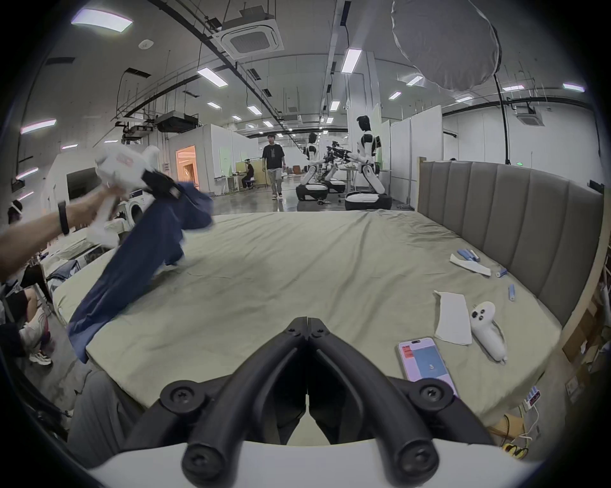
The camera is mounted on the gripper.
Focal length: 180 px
Q: I need to know: is the point at (417, 118) nearer the camera than the point at (288, 111) is?
A: yep
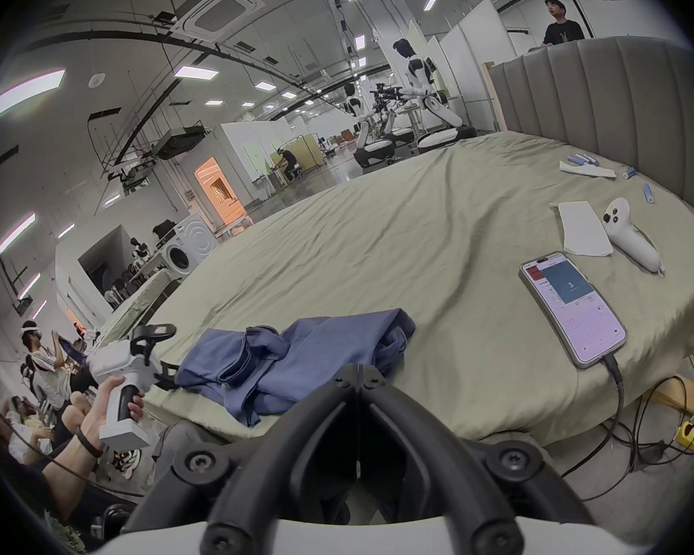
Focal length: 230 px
Q: I need to know: is the point at (468, 92) nearer the camera than the point at (546, 274) is?
A: nope
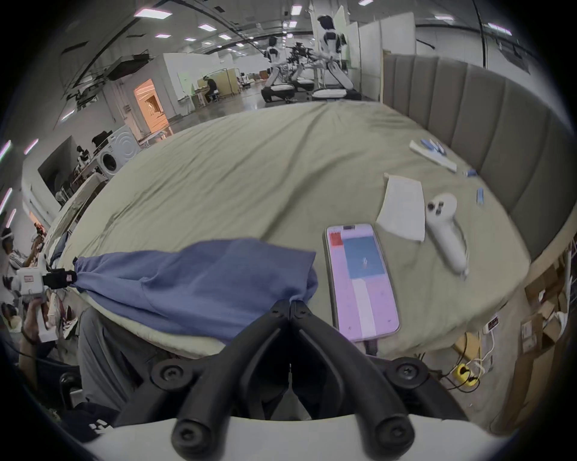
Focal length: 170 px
Q: I need to know: is the point at (419, 170) nearer the camera than the point at (414, 267) is?
A: nope
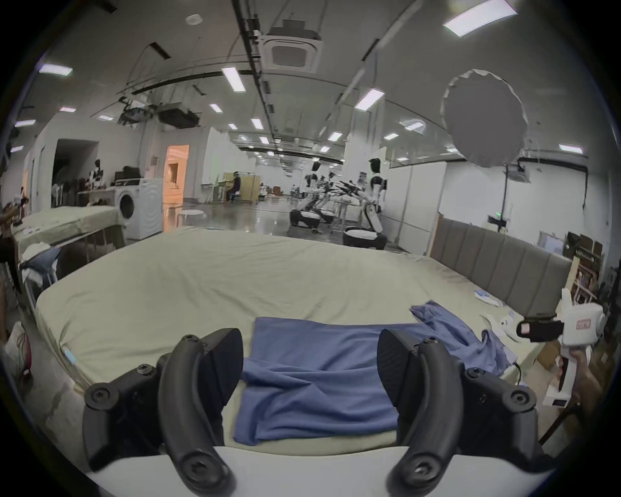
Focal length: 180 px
Q: I need to know: is the point at (281, 222) nearer the camera than the point at (276, 174) is?
A: yep
